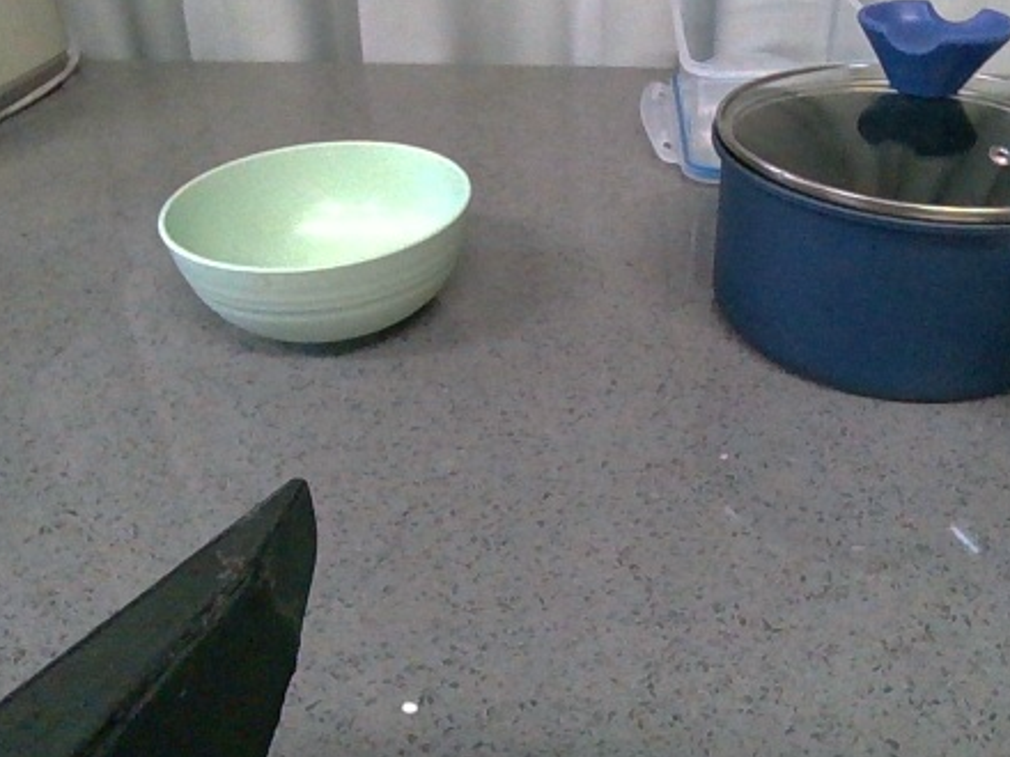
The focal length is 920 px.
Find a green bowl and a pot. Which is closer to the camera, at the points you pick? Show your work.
Green bowl: pixel (308, 242), depth ≈ 45.7 cm
Pot: pixel (910, 253), depth ≈ 32.8 cm
Comparison: 32.8 < 45.7
Closer: pot
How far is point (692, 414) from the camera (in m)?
0.364
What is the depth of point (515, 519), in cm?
31.4
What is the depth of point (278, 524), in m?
0.089
